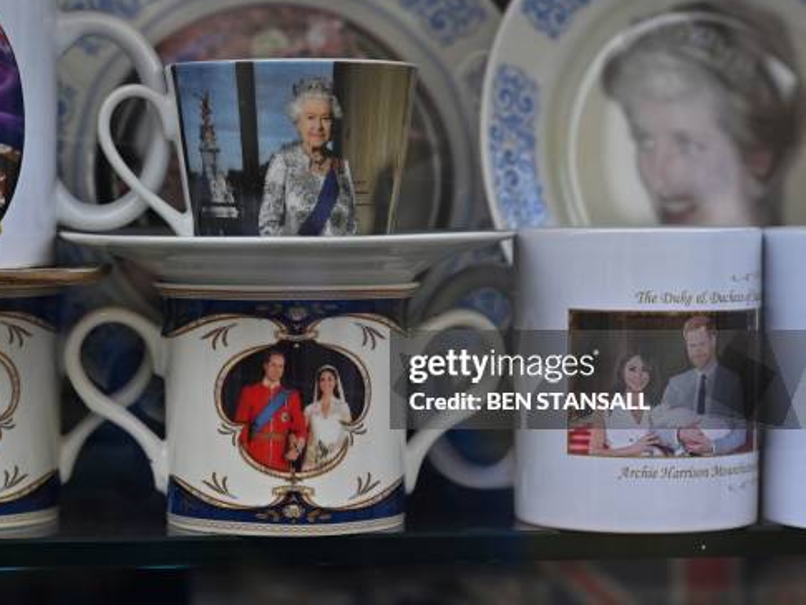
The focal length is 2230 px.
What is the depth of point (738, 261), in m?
0.71
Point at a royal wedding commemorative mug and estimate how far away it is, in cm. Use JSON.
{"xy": [274, 408], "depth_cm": 70.4}
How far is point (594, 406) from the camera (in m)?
0.71
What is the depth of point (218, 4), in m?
0.81
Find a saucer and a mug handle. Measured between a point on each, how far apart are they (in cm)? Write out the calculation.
Saucer: at (286, 256), depth ≈ 68.7 cm
Mug handle: at (155, 143), depth ≈ 75.2 cm
Difference in the image plane ≈ 5.9 cm
Depth difference = 75.2 − 68.7 = 6.5 cm
Total distance = √(difference in the image plane² + depth difference²) = √(5.9² + 6.5²) = 8.8 cm
